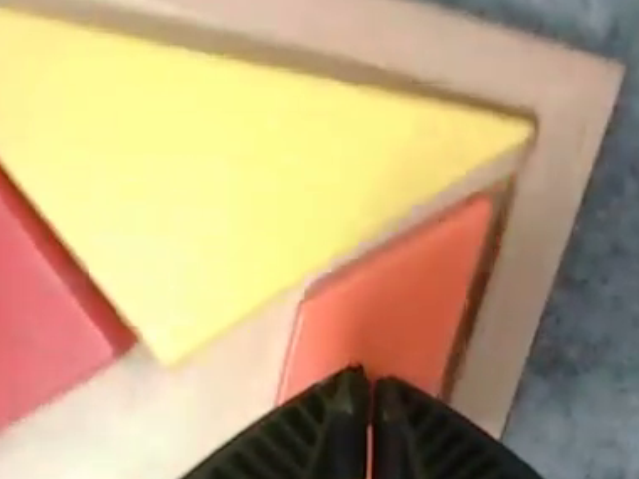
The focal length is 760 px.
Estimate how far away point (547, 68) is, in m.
0.108
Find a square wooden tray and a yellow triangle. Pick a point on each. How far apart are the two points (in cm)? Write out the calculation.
Square wooden tray: at (78, 466), depth ≈ 14.0 cm
Yellow triangle: at (204, 180), depth ≈ 11.4 cm
Difference across the image ≈ 5.8 cm
Depth difference = 14.0 - 11.4 = 2.6 cm
Distance = sqrt(difference across the image^2 + depth difference^2) = sqrt(5.8^2 + 2.6^2) = 6.4 cm
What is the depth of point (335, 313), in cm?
12.0
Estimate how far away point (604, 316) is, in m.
0.128
